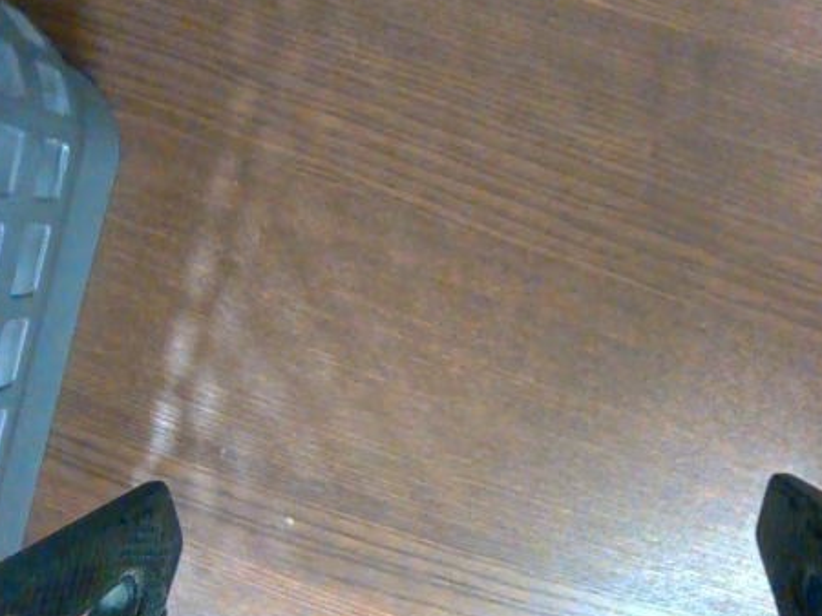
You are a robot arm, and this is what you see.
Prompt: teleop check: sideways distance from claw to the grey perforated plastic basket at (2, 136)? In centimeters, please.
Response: From here, 14.7 cm left.

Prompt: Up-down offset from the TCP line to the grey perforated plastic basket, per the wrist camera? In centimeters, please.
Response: The grey perforated plastic basket is 3.7 cm up.

